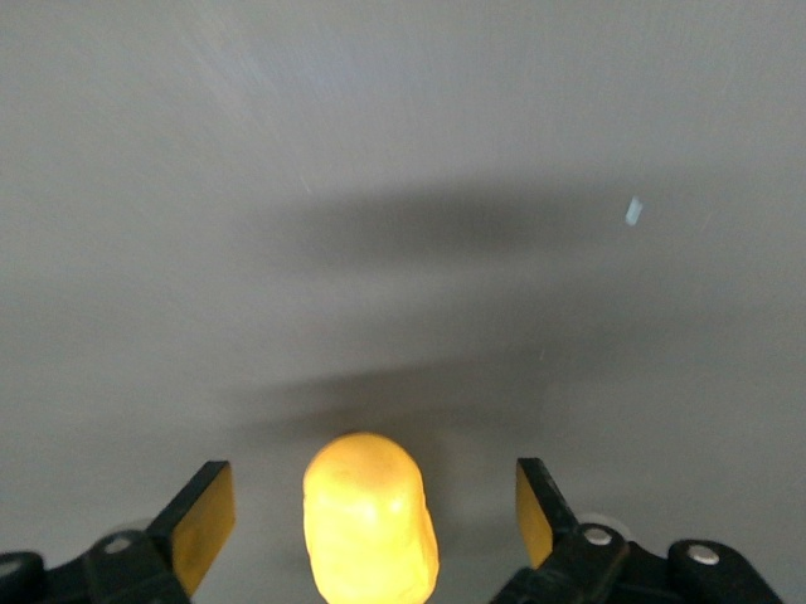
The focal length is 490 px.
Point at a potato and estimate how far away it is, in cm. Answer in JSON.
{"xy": [369, 520], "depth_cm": 19.6}
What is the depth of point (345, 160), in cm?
19.6
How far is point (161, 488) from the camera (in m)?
0.24
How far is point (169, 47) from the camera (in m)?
0.18
